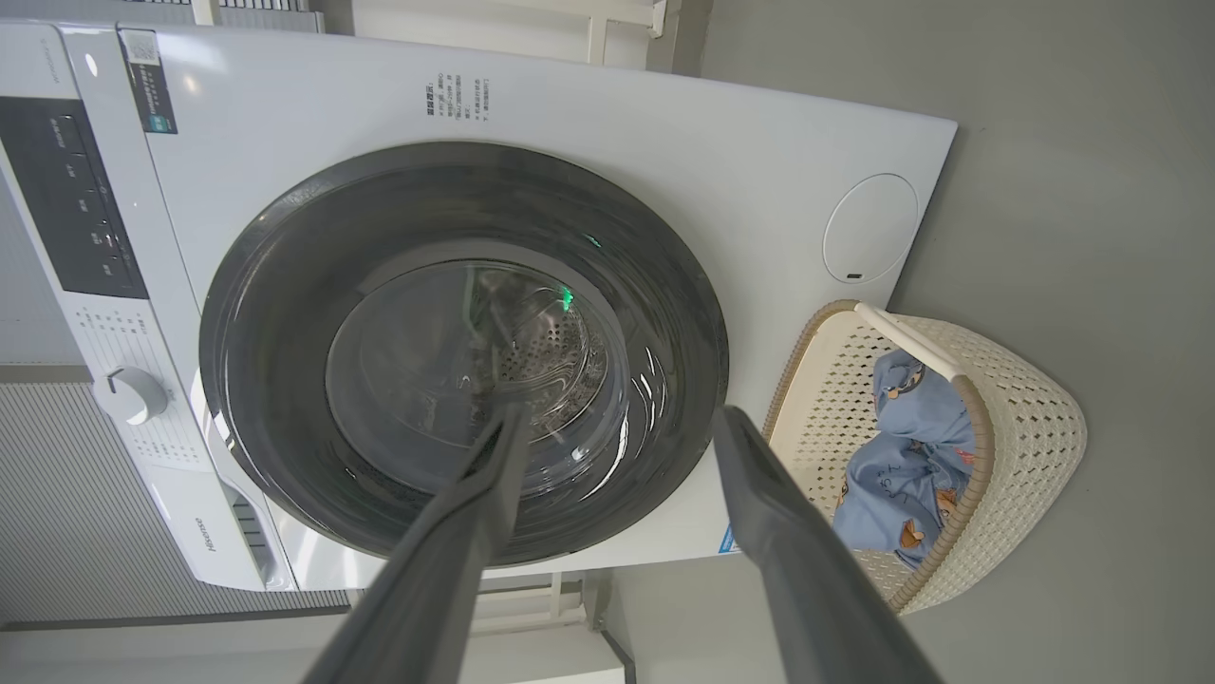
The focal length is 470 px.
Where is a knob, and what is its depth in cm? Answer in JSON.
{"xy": [127, 393], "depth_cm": 38.0}
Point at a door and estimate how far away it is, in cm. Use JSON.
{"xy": [276, 286], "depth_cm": 34.3}
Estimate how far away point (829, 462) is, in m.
0.539
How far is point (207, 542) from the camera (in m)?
0.491
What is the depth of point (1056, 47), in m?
0.342
